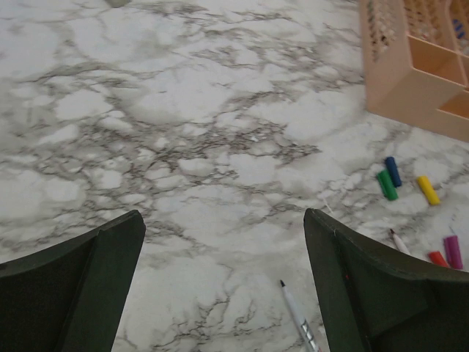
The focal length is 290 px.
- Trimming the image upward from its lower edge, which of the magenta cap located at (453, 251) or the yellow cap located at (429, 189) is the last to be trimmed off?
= the yellow cap
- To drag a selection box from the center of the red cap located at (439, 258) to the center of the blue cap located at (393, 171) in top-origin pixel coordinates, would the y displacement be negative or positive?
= negative
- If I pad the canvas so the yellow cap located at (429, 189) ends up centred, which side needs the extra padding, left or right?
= right
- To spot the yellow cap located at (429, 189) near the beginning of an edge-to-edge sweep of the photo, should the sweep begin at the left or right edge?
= right
